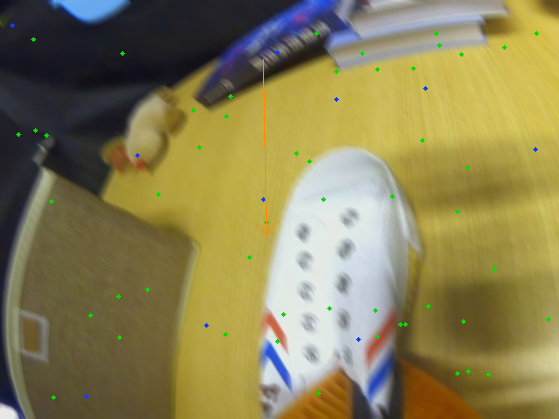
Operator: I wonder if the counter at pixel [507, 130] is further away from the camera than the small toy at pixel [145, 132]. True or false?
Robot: False
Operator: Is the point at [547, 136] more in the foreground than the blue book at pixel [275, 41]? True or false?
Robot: True
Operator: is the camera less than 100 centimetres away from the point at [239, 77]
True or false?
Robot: True
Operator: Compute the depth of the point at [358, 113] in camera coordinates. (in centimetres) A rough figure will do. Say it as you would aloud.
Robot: Twenty-seven centimetres
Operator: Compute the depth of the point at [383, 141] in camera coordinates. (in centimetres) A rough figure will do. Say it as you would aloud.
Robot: Twenty-three centimetres
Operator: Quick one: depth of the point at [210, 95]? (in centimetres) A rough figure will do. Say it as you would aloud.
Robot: Forty-six centimetres
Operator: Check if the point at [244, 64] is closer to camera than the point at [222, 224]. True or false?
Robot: False
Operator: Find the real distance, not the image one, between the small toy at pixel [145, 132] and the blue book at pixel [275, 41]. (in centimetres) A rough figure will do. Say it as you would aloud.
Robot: Twenty-nine centimetres
